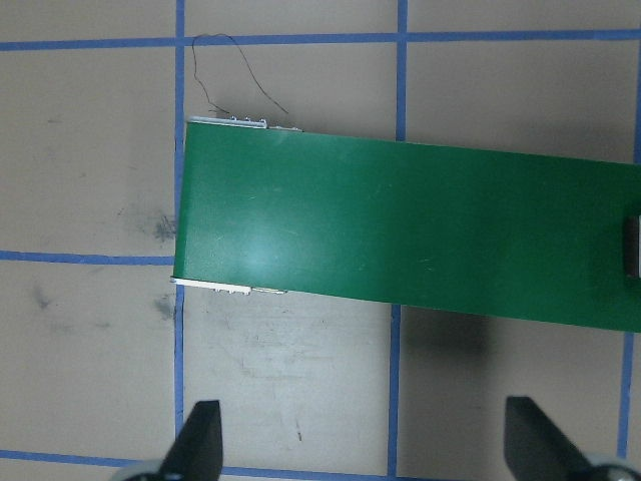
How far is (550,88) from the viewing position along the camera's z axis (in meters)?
0.479

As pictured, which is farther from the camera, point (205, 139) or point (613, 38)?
point (613, 38)

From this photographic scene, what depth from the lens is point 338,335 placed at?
50.9 centimetres

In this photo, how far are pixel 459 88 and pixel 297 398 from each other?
378 mm

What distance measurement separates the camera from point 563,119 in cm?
47.9

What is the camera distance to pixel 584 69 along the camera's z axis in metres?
0.475

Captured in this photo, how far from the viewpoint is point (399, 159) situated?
0.433 meters

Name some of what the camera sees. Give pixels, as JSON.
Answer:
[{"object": "capacitor", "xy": [633, 247]}]

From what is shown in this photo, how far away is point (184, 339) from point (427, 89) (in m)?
0.382

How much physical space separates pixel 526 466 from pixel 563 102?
446mm

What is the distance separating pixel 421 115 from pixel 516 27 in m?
0.131

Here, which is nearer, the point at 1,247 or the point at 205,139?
the point at 205,139

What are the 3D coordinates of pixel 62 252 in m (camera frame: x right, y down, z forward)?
(-0.302, 0.014, 0.533)

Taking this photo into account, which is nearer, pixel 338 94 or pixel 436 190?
pixel 436 190

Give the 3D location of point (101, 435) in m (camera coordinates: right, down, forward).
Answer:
(-0.261, 0.228, 0.539)

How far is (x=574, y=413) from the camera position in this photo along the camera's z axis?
1.608 feet

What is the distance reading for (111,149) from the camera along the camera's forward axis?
523 mm

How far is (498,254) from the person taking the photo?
1.404ft
